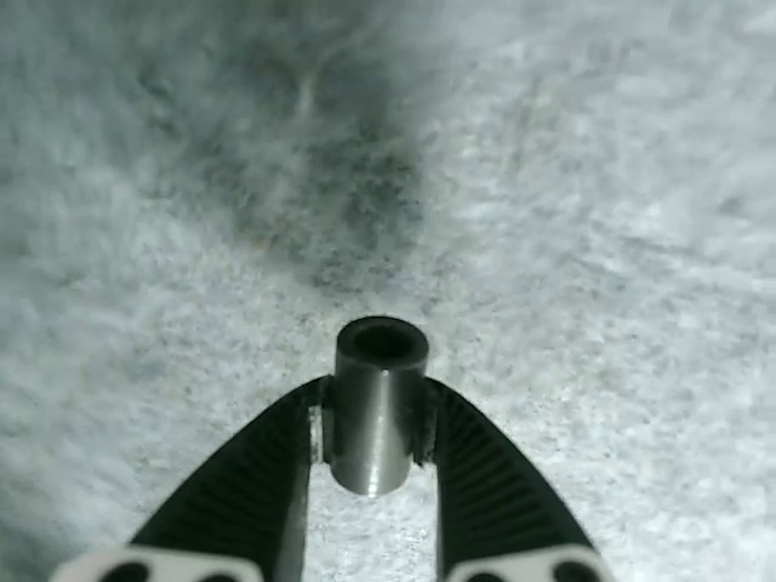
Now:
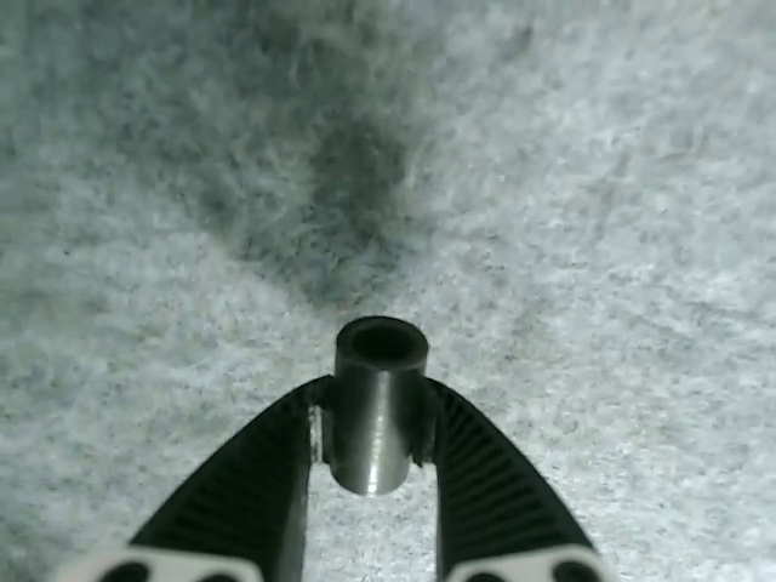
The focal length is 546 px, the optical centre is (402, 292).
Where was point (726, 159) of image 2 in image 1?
[648, 74]
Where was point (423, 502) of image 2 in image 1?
hidden
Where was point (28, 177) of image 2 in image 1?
out of view
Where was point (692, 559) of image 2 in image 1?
[645, 513]
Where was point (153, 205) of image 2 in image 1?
[57, 142]
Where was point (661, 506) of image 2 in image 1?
[606, 456]
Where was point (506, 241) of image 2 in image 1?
[418, 173]
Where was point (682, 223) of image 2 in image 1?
[604, 149]
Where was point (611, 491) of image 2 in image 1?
[553, 440]
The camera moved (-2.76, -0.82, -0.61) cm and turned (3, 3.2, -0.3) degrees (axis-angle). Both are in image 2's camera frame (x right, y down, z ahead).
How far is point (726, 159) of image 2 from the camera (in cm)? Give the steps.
Same point in image 1: (648, 74)
Lens distortion: small
With the camera's turn undone = (648, 74) rotated by (-3, -3.2, 0.3) degrees = (609, 112)
Shift in x = 609 - 726 = -117 px
Pixels from centre = 609 - 402 = 207 px
Depth = (focal length * move right - pixels from centre * move ahead) / shift = (546 * (-2.76) - 207 * (-0.61)) / (-117) = (-1506.96 - (-126.27)) / (-117) = -1380.69 / (-117) = 11.8 cm
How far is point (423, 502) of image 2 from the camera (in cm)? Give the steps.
Same point in image 1: hidden, so can't triangulate
Estimated depth ≈ 16.9 cm
